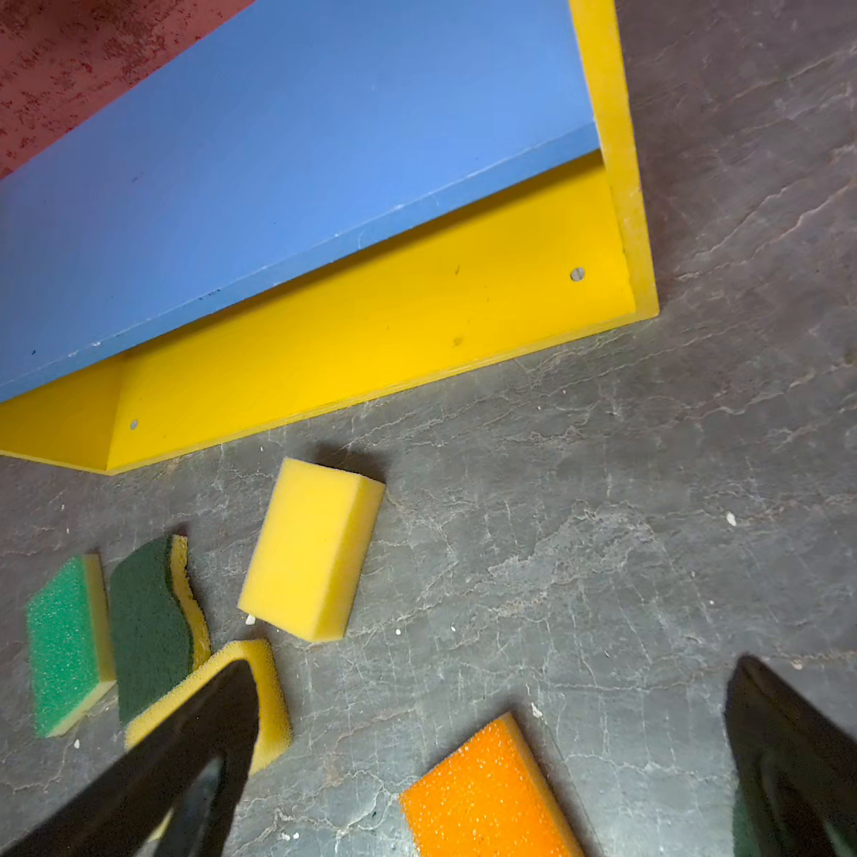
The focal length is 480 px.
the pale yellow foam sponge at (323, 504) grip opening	74 mm
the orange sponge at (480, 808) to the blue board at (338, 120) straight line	319 mm
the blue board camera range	230 mm
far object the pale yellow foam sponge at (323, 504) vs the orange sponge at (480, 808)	The pale yellow foam sponge
